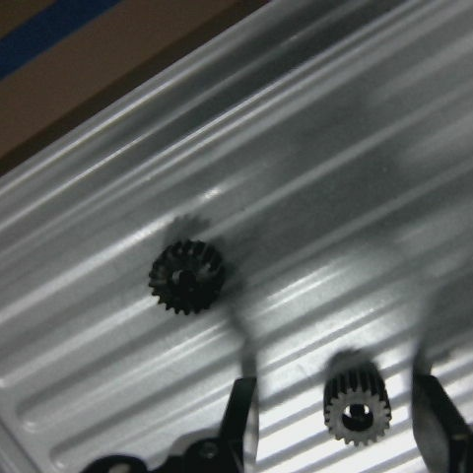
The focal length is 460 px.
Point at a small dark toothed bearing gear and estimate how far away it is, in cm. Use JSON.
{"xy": [187, 271], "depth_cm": 13.8}
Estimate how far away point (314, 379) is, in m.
0.154
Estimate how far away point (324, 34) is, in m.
0.131
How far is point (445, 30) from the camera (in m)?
0.129
